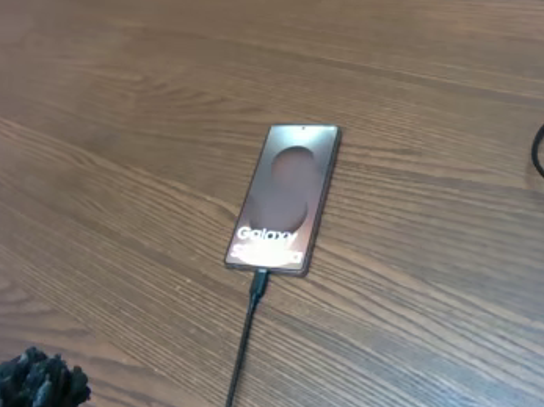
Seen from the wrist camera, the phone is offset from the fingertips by 40 mm to the left.
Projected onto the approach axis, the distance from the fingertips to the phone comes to 330 mm.
